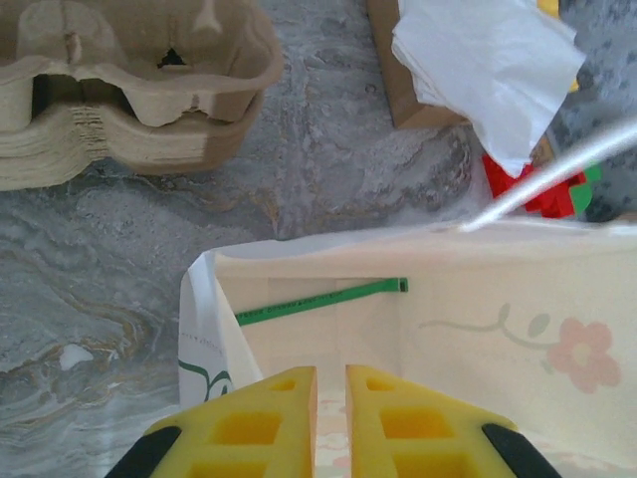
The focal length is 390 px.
Is 100 mm more than the distance from the fingertips to the bag @ 514,323? (Y/N)
Answer:
N
sideways move needed to align with the cardboard box @ 410,114, in mm?
Answer:
It comes to 85 mm right.
Find the distance between the cardboard box @ 410,114 and the camera. I need it in mm.
Answer:
About 402 mm.
